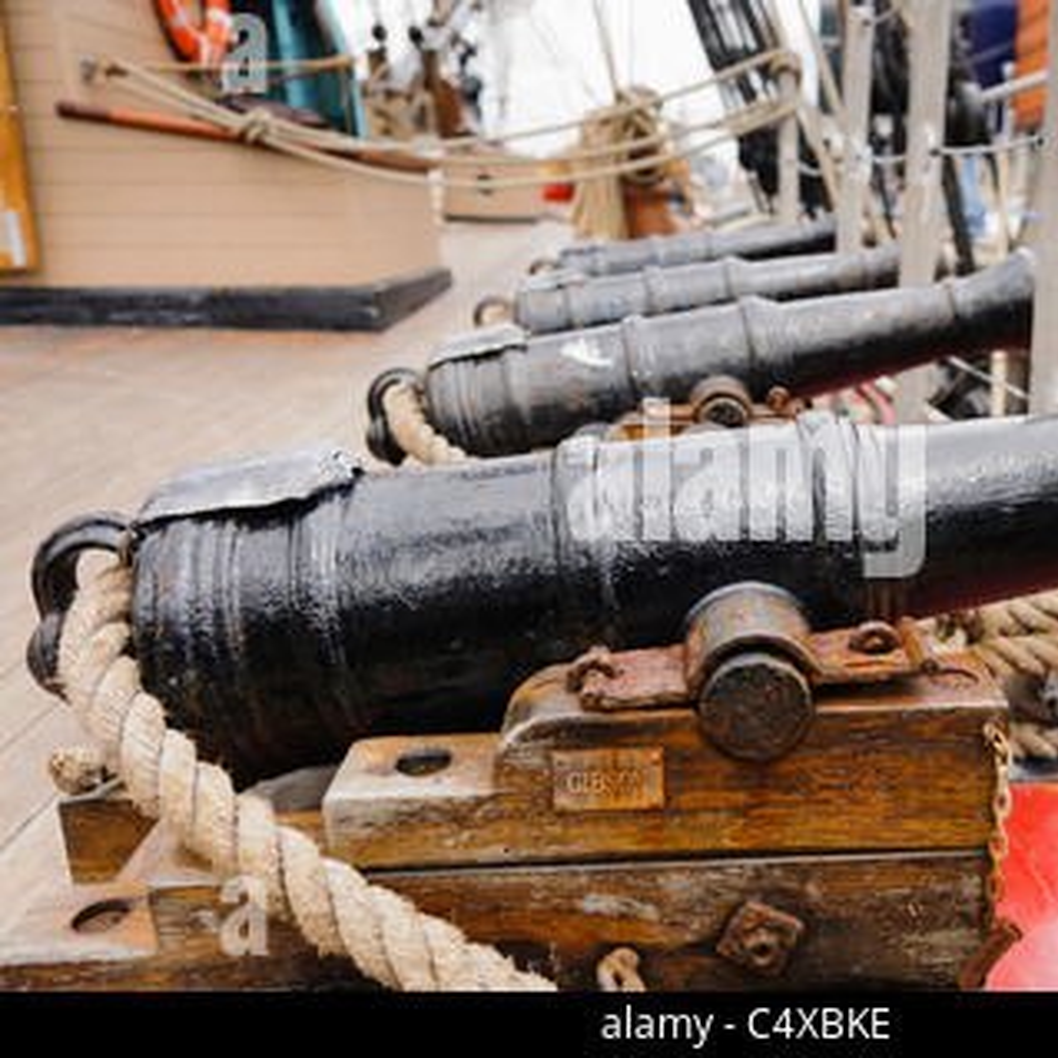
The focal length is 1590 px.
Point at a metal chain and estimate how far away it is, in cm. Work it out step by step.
Location: (996, 870)
Opposite edges: (983, 986), (1003, 734)
Apparent span = sqrt((1003 - 983)**2 + (986 - 734)**2) = 253 px
True span ~ 18.8 cm
Distance from the camera = focal length * true span / apparent span = 1590 * 18.8 / 253 = 118.2 cm
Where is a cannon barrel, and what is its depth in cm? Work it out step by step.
Location: (694, 349)
Opposite edges: (369, 409), (1026, 303)
Apparent span = sqrt((1026 - 369)**2 + (409 - 303)**2) = 665 px
True span ~ 84.1 cm
Distance from the camera = focal length * true span / apparent span = 1590 * 84.1 / 665 = 201.1 cm
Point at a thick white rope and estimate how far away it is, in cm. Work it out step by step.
Location: (250, 820)
Opposite edges: (64, 648), (548, 986)
Apparent span = sqrt((548 - 64)**2 + (986 - 648)**2) = 590 px
True span ~ 41.1 cm
Distance from the camera = focal length * true span / apparent span = 1590 * 41.1 / 590 = 110.8 cm
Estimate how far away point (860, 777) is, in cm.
114.7
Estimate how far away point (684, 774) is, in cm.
113.7
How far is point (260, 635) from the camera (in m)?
1.174
